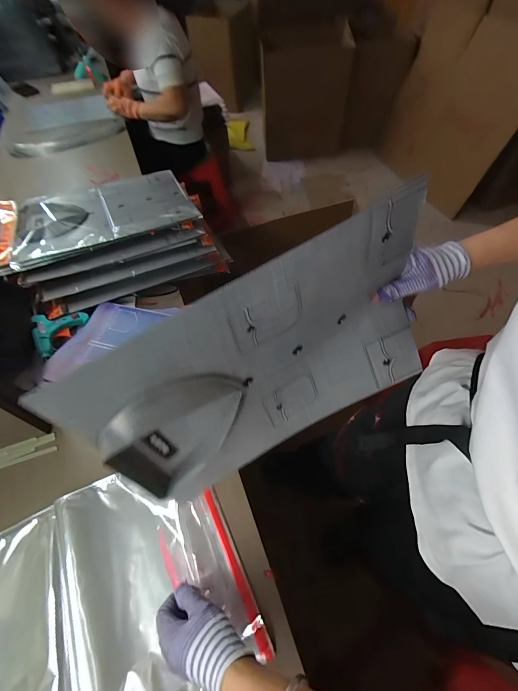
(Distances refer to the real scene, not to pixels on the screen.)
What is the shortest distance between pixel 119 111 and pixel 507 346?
195.1 cm

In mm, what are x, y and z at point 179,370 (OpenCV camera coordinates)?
(-73, 23, 288)

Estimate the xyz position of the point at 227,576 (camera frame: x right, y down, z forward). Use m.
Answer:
(-0.046, 0.344, 0.468)

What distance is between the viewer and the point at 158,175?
890mm

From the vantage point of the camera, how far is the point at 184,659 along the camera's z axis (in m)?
0.33

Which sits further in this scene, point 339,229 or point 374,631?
point 374,631

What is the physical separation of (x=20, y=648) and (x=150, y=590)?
163 millimetres

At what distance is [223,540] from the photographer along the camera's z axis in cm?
46.6

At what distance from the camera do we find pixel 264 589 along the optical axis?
0.43 metres

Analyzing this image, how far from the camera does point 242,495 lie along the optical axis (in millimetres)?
500

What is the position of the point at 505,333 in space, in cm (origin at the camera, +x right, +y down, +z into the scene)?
(19.2, -1.0, 24.5)

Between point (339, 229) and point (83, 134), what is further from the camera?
point (83, 134)

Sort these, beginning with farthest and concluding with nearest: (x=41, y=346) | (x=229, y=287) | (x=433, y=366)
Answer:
(x=41, y=346) > (x=433, y=366) > (x=229, y=287)

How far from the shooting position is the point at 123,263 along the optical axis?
709mm

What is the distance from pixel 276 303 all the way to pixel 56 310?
2.028ft

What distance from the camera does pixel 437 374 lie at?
41.0 cm

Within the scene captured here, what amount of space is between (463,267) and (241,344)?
0.28 meters

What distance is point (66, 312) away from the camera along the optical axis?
2.324 feet

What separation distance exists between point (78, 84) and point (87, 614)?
2636mm

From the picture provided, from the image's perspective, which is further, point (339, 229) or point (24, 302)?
point (24, 302)

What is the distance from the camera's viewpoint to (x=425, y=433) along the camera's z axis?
14.88 inches

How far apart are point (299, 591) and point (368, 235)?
37.61 inches

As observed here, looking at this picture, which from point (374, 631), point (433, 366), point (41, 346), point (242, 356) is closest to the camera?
point (242, 356)
